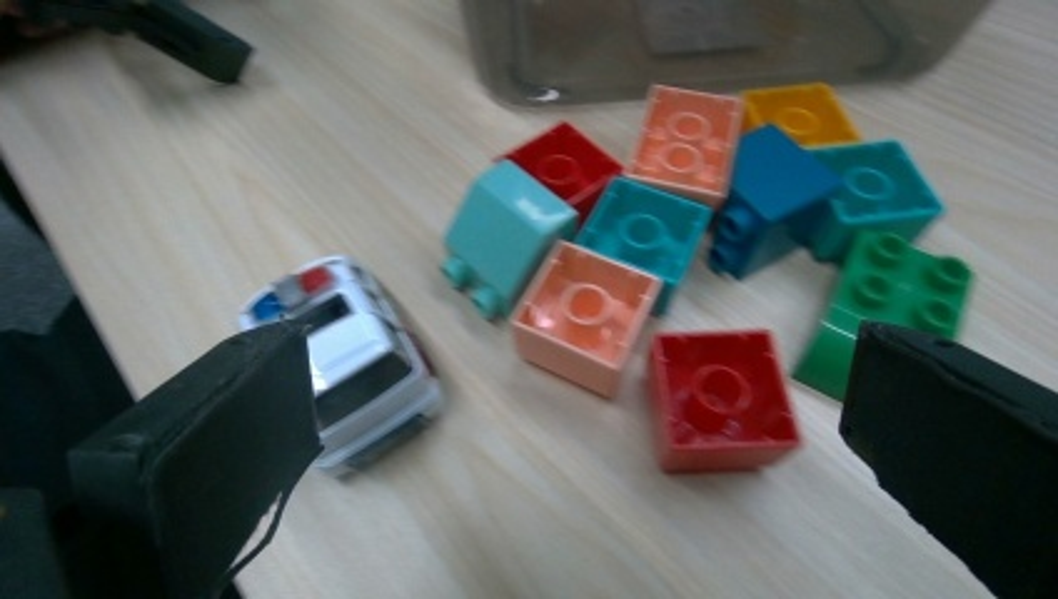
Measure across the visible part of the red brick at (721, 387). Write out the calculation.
Real span ≈ 3.5 cm
Edge pixels: (719, 332), (726, 469)
Apparent span = √((726 − 719)² + (469 − 332)²) = 137 px
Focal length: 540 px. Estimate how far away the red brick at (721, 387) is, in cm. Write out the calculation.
Distance from the camera = focal length × real span ÷ apparent span = 540 × 3.5 ÷ 137 = 13.8 cm
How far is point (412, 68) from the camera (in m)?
0.248
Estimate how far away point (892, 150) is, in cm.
17.8
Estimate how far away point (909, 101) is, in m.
0.222
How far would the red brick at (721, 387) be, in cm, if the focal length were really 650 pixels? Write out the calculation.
Distance from the camera = focal length × real span ÷ apparent span = 650 × 3.5 ÷ 137 = 16.6 cm
